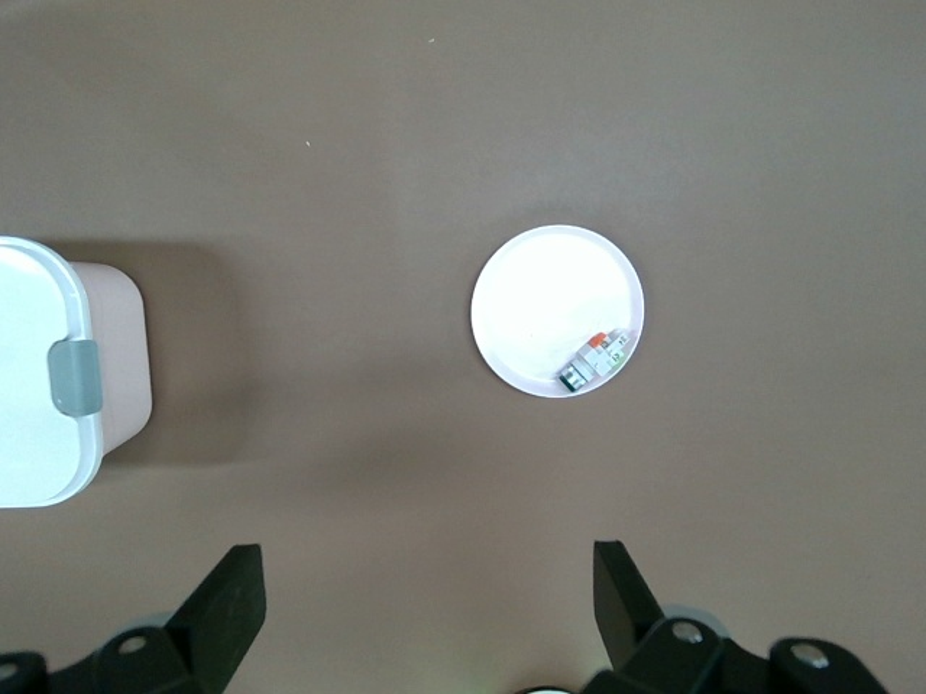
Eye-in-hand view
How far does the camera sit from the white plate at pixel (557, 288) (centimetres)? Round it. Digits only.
61
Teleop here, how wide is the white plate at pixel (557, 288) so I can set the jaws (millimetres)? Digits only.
184
